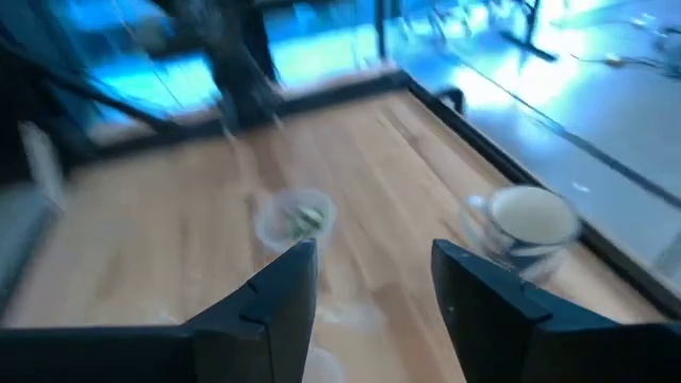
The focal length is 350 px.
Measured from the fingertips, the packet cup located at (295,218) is 37.7cm away.
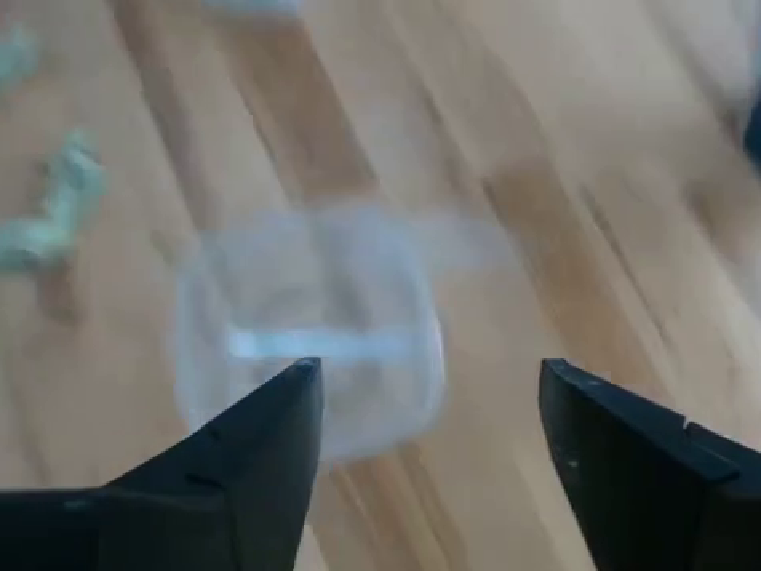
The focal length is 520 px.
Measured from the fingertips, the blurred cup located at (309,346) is 12.6cm away.
